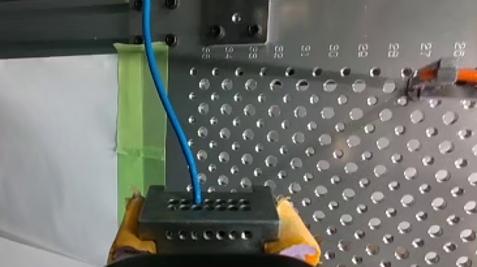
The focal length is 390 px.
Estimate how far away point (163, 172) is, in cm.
35.4
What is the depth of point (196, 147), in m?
0.34
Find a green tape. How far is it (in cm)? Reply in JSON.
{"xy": [129, 124], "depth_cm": 36.0}
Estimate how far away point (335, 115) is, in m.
0.29
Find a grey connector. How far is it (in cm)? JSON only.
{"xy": [209, 211], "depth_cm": 11.7}
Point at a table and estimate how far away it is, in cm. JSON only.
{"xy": [347, 155], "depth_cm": 29.5}
